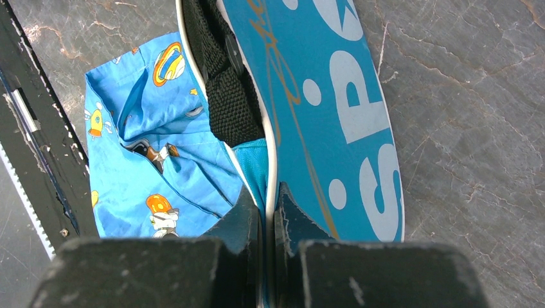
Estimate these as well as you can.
Tell me if the spot at (117, 204) is nearer to the camera than 20 centimeters. Answer in JSON.
Answer: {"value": false}
Of the spot at (49, 244) and the spot at (541, 188), which sits deeper in the scene? Answer in JSON.
Answer: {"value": "spot at (49, 244)"}
what depth is the spot at (378, 83) at
Measure in centimeters. Answer in JSON.
Answer: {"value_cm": 28}
Please compute the straight-line distance between the spot at (117, 204) and the spot at (49, 244). Measure in centimeters. Answer in JSON.
Answer: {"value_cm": 16}
Can you tell how far the spot at (511, 130) is from the camera, in centimeters? Answer in JSON.
Answer: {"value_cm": 27}
depth of the spot at (290, 184)
Measure in centimeters. Answer in JSON.
Answer: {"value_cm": 14}
